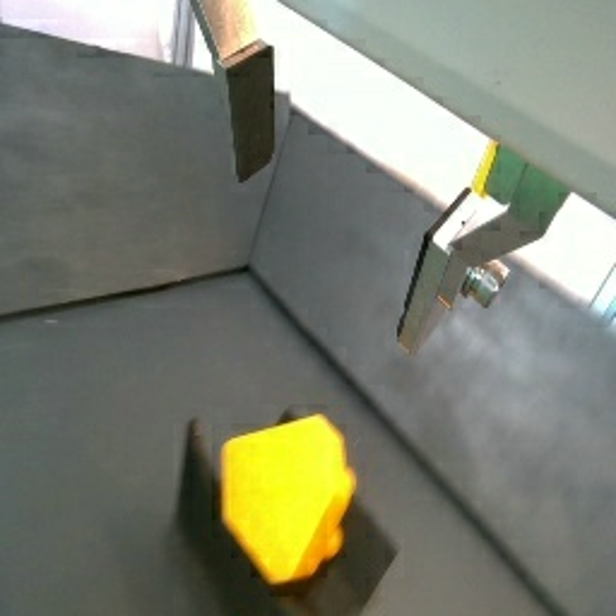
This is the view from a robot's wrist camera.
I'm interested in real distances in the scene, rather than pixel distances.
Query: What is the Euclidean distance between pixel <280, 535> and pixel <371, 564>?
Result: 0.106 meters
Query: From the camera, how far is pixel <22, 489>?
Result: 0.250 meters
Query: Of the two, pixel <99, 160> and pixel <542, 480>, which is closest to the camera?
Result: pixel <542, 480>
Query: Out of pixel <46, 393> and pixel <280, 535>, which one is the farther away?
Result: pixel <46, 393>
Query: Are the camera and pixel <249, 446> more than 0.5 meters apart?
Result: no
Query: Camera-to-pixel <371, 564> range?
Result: 0.267 meters
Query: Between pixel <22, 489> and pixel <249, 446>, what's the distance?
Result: 0.164 meters
